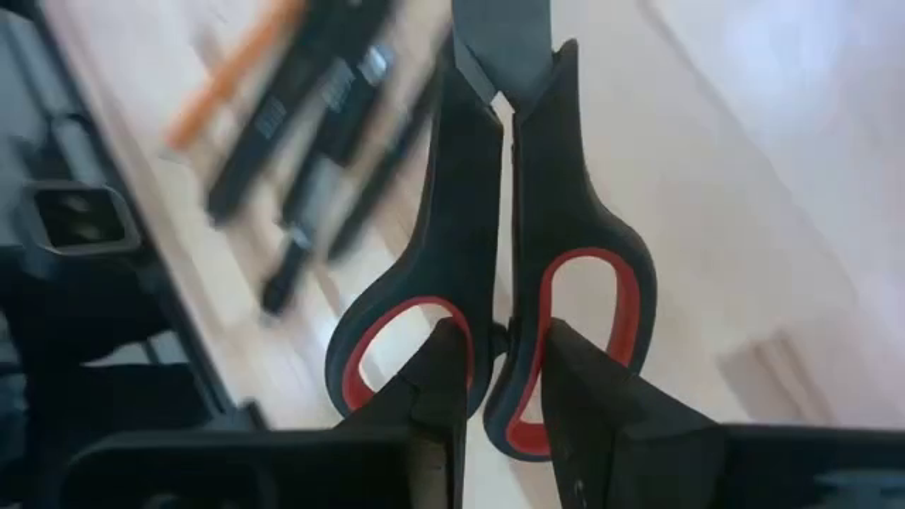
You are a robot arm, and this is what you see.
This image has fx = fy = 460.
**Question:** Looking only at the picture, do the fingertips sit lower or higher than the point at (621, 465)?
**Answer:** higher

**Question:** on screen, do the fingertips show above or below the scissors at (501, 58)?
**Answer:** below

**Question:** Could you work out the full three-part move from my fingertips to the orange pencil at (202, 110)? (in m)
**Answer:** 0.145 left, 0.043 up and 0.160 forward

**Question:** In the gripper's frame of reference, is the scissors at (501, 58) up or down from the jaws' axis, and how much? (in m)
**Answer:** 0.060 up

